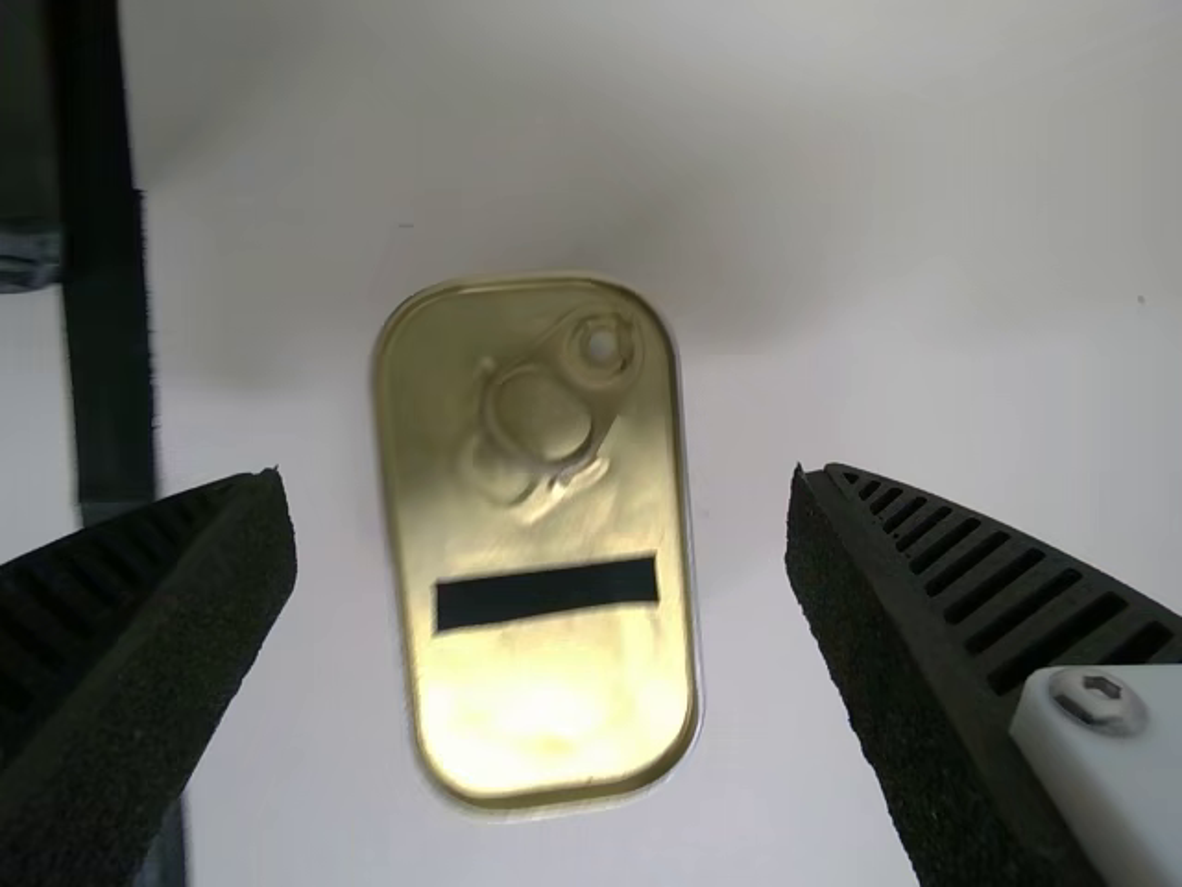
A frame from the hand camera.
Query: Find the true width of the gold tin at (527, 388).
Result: 72 mm.
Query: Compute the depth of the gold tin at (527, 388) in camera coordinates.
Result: 175 mm.
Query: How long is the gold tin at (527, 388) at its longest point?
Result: 132 mm.
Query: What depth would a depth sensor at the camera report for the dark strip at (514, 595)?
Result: 178 mm.
